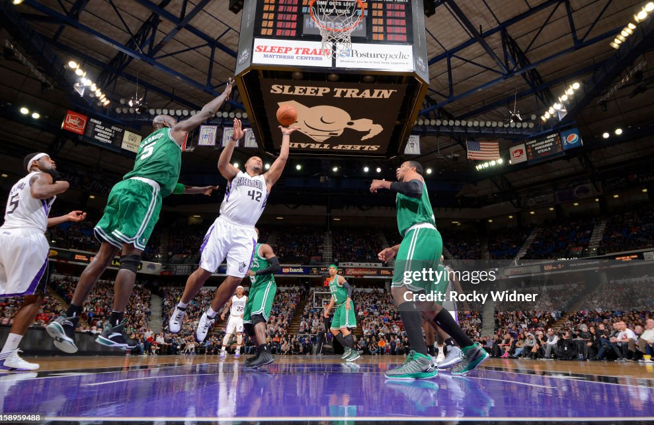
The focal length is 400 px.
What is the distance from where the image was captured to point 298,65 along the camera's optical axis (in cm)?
659

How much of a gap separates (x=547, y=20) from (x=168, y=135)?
503 inches

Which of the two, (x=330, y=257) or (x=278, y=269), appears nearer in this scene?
(x=278, y=269)

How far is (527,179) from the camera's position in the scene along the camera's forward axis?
2552cm

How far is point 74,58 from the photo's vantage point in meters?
14.9

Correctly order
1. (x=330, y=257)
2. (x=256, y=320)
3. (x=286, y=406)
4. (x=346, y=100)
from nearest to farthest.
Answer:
(x=286, y=406) → (x=256, y=320) → (x=346, y=100) → (x=330, y=257)

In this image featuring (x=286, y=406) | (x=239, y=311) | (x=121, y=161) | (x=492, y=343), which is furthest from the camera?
(x=121, y=161)

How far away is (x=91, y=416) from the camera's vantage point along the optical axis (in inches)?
68.5

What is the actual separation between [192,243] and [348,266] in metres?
11.3

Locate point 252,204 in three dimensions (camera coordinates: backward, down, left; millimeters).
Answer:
(-4348, -90, 812)

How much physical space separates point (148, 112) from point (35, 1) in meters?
4.99

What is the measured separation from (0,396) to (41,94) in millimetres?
19334

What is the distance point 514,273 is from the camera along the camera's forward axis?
84.4 ft

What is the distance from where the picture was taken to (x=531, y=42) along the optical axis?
1283 cm

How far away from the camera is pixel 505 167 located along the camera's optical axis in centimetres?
2199

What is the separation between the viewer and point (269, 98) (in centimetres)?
765

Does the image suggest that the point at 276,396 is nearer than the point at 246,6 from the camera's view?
Yes

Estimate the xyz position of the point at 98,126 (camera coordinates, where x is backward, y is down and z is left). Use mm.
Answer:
(-14937, -3220, 8588)

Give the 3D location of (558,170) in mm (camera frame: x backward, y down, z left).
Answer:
(-23863, -2523, -13911)

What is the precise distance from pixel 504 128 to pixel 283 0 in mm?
11900

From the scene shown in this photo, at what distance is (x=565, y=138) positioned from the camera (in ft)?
49.5

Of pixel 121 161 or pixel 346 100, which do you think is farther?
pixel 121 161

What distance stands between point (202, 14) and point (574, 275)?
73.5 ft
